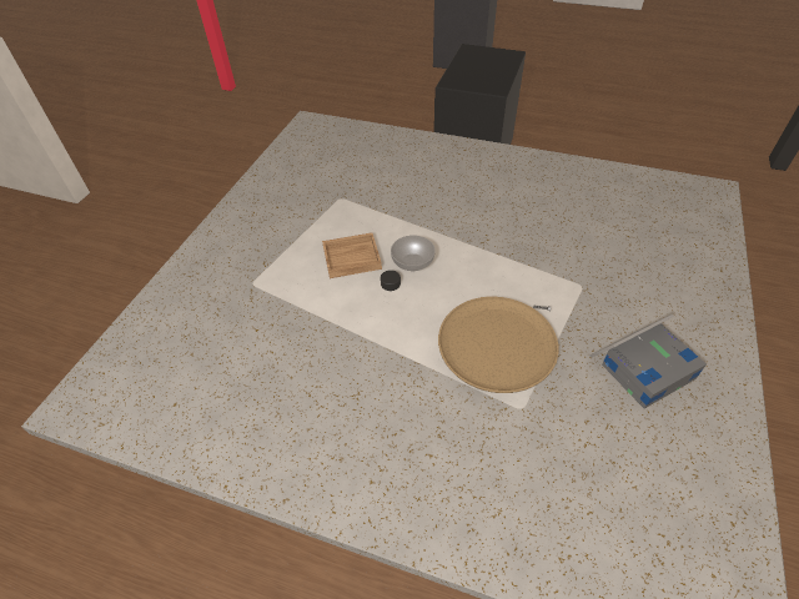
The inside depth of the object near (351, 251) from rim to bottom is 1.4cm.
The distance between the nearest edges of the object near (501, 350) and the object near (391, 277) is 12.0cm.
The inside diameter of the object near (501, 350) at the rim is 20.0cm.
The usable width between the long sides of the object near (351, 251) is 8.4cm.
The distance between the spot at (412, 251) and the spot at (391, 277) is 9.8cm.
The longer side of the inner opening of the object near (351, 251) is 9.7cm.
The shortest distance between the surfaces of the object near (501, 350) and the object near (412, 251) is 11.0cm.
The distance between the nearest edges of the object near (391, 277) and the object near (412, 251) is 1.2cm.
